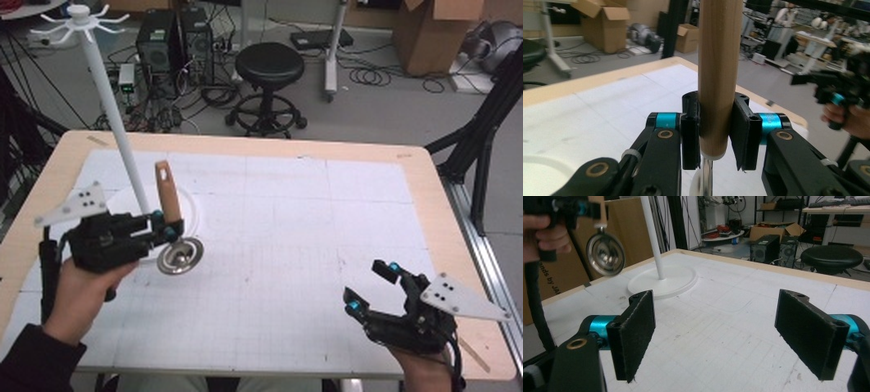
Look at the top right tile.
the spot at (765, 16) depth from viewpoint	356.0 cm
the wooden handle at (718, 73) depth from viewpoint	8.7 cm
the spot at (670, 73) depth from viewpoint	62.2 cm
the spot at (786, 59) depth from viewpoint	371.4 cm
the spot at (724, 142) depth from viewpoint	10.5 cm
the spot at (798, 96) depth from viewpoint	233.7 cm
